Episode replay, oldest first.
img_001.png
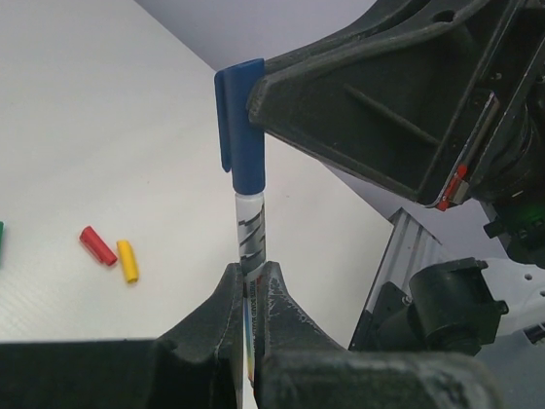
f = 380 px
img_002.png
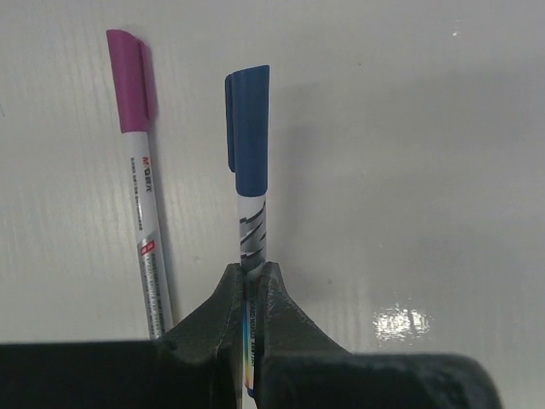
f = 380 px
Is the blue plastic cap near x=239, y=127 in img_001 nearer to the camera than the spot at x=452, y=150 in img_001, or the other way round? The blue plastic cap near x=239, y=127 in img_001
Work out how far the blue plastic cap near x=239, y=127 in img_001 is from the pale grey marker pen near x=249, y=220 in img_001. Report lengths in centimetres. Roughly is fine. ~3cm
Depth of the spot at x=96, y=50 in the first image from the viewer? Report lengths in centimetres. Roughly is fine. ~53cm
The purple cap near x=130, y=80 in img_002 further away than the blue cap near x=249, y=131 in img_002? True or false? True
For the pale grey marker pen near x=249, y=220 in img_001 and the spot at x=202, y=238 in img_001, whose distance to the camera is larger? The spot at x=202, y=238 in img_001
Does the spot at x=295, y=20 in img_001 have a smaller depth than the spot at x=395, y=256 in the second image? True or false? False
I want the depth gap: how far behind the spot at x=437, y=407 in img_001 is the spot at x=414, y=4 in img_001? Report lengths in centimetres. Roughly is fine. ~12cm
